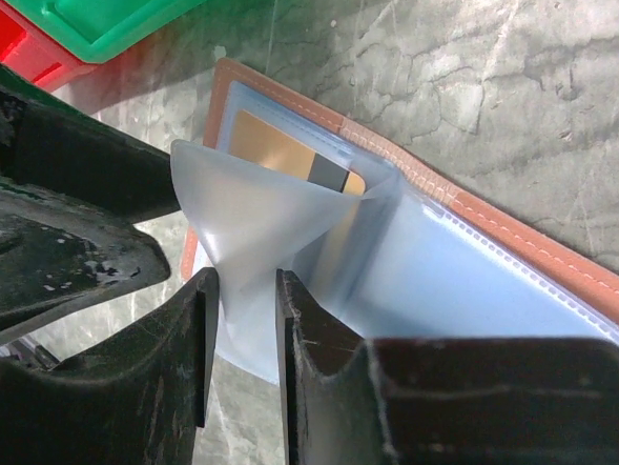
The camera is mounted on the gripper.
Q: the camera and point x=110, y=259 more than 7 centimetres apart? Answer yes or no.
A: Yes
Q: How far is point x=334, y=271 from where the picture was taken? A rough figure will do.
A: Roughly 15 centimetres from the viewpoint.
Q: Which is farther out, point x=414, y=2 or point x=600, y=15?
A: I'd go with point x=414, y=2.
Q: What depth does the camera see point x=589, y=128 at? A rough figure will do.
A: About 10 centimetres from the camera.
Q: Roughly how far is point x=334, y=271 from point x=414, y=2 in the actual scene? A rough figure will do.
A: About 8 centimetres apart.
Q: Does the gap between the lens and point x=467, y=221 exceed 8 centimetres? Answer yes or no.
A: Yes
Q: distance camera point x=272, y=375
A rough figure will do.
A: Depth: 18 centimetres.
